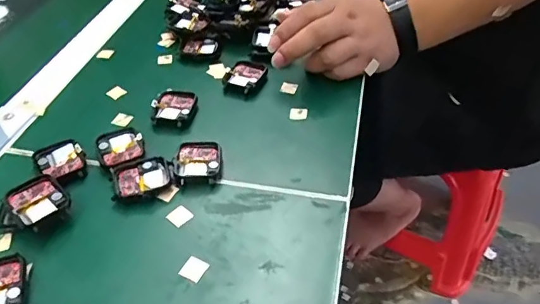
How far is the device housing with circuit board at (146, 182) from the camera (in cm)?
36.4
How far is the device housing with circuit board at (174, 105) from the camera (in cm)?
43.6
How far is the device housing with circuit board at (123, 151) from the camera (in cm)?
39.3
